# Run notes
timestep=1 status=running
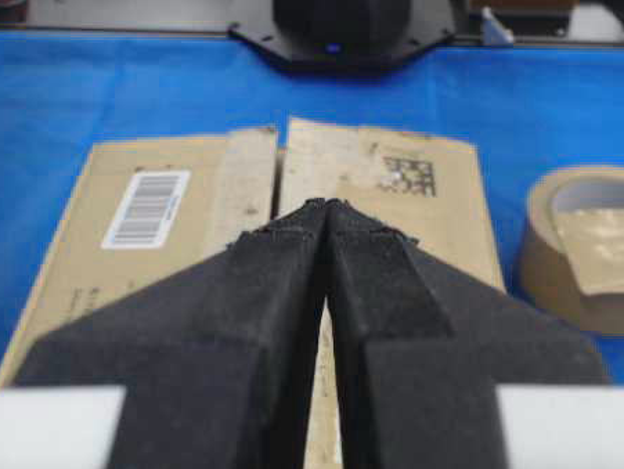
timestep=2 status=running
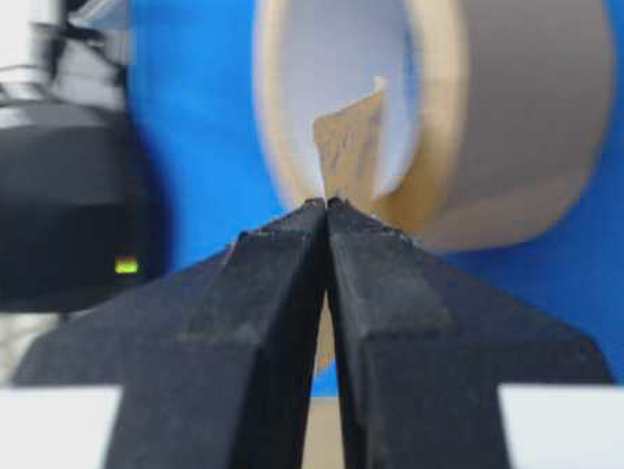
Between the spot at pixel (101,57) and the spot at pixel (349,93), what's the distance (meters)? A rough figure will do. 0.32 m
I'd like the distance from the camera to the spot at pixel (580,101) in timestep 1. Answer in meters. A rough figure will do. 0.74 m
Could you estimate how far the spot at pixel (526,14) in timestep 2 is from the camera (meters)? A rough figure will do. 0.21 m
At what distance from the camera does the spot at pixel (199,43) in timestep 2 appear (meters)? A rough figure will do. 0.45 m
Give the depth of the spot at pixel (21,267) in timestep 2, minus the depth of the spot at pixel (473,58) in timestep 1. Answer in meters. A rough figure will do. -0.29 m
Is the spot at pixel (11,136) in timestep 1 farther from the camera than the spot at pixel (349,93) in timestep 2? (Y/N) Y
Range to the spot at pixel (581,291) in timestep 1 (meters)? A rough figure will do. 0.48 m
